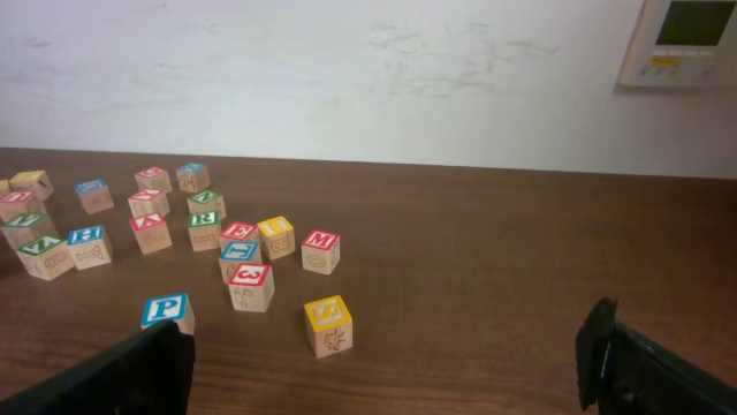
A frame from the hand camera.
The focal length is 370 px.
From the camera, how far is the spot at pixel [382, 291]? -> 36.0 cm
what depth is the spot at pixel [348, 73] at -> 56.4 cm
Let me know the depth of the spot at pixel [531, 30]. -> 52.1 cm
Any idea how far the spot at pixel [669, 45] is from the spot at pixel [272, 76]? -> 56.8 cm
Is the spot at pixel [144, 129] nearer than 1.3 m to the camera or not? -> yes
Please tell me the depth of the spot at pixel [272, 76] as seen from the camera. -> 57.3 cm
